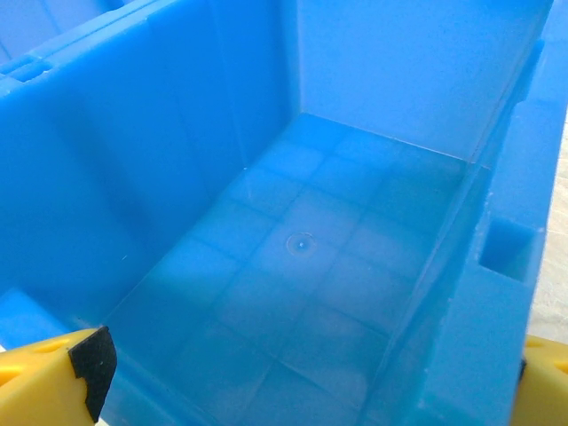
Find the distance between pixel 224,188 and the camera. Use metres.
0.222 m
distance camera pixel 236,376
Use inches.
6.1 in
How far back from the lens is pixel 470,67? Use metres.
0.190 m
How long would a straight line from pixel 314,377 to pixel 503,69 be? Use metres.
0.184 m
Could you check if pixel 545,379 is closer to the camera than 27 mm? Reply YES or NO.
NO
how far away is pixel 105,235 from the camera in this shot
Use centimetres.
15.5 cm
